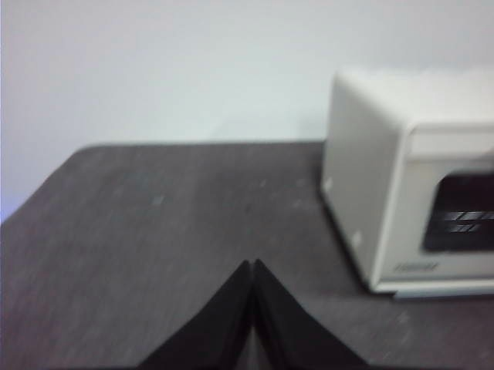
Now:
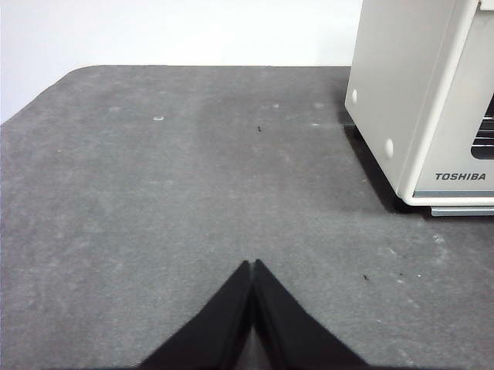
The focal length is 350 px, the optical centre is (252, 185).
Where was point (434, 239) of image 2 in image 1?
[399, 320]
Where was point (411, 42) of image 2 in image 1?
[367, 159]
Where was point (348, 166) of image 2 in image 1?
[326, 247]
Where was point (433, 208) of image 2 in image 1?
[396, 293]
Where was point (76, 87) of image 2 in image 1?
[82, 168]
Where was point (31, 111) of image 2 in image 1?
[41, 194]
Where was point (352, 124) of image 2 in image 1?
[329, 206]
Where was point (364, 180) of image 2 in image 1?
[340, 261]
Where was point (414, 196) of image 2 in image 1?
[379, 282]
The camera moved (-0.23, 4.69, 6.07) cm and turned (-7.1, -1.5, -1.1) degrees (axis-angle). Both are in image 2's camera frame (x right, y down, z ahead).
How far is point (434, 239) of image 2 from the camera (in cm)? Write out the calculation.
Match in image 1: (399, 320)
Lens distortion: small
Corrected for the turn = (399, 320) rotated by (7.1, 1.5, 1.1) degrees = (402, 276)
Shift in y = 276 − 239 = 37 px
Pixels from centre = 276 − 185 = 91 px
Depth = (focal length × move down − pixels from centre × move ahead) / shift = (350 × 4.69 − 91 × 6.07) / 37 = (1641.5 − 552.37) / 37 = 1089.13 / 37 = 29.4 cm
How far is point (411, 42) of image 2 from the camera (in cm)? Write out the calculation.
Match in image 1: (367, 159)
Lens distortion: small
Corrected for the turn = (367, 159) rotated by (7.1, 1.5, 1.1) degrees = (380, 117)
Shift in y = 117 − 42 = 75 px
Pixels from centre = 117 − 185 = -68 px
Depth = (focal length × move down − pixels from centre × move ahead) / shift = (350 × 4.69 − (-68) × 6.07) / 75 = (1641.5 − (-412.76)) / 75 = 2054.26 / 75 = 27.4 cm
